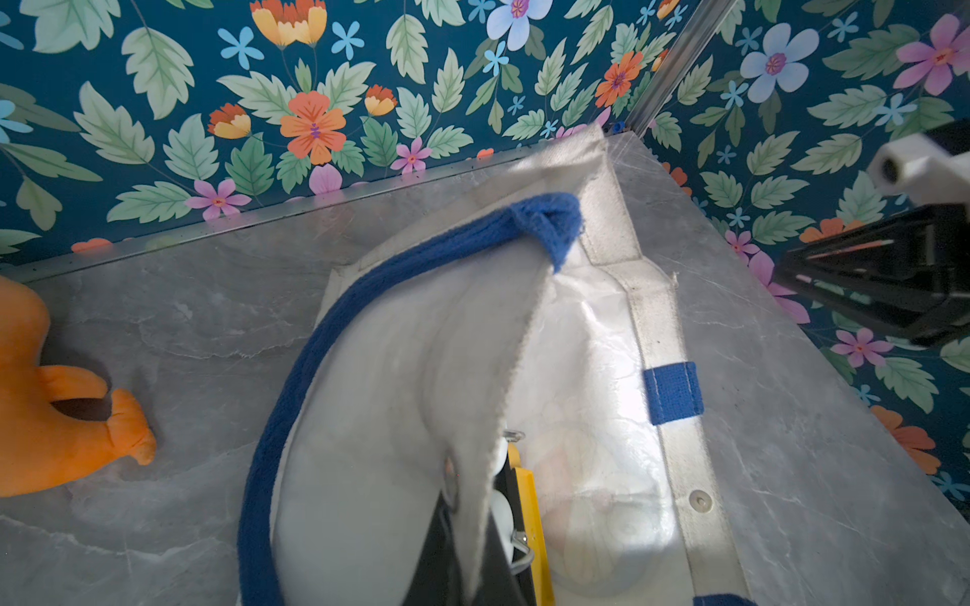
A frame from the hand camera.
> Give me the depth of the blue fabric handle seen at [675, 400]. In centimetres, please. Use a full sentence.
Looking through the camera, the blue fabric handle seen at [675, 400] is about 25.0cm away.
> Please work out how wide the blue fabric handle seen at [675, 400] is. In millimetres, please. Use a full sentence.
To fit around the blue fabric handle seen at [675, 400], the fingers should spread 38mm.
